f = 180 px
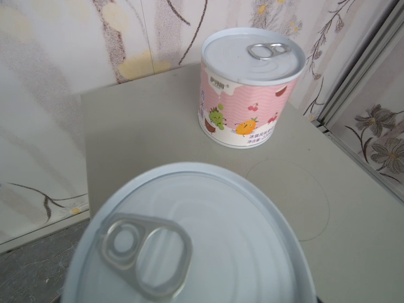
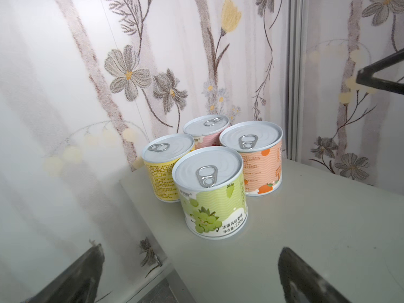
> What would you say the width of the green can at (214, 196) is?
About 2.6 inches
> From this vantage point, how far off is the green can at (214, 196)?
About 6.4 inches
